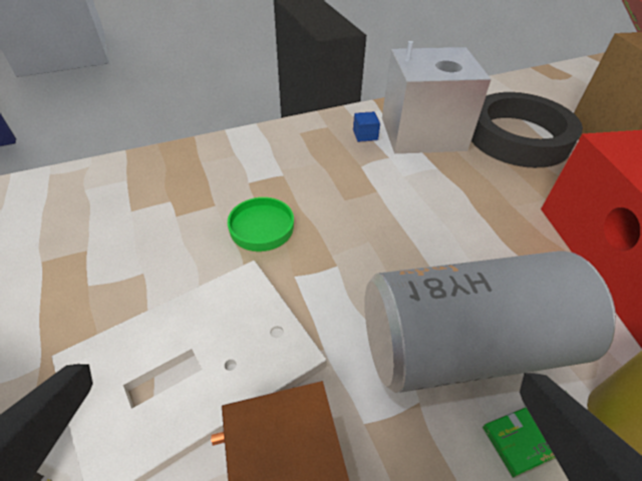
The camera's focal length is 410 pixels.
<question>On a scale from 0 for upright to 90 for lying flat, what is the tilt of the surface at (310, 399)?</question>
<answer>Approximately 90 deg</answer>
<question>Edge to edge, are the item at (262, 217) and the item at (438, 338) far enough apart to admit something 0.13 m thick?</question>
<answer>No</answer>
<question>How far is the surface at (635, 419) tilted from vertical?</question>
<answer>Approximately 0 deg</answer>
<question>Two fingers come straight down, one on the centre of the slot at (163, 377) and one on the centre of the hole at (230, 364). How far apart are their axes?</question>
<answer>Approximately 0.04 m</answer>
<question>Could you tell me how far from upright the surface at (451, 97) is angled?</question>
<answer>Approximately 0 deg</answer>
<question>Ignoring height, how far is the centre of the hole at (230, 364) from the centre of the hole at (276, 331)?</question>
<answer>Approximately 0.03 m</answer>
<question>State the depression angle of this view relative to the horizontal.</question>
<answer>Approximately 47 deg</answer>
